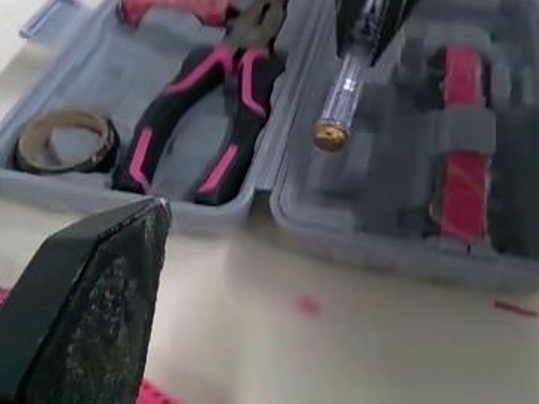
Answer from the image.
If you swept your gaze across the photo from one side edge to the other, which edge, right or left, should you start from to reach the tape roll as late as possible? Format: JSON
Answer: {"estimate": "right"}
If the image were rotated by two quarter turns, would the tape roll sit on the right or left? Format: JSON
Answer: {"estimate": "right"}
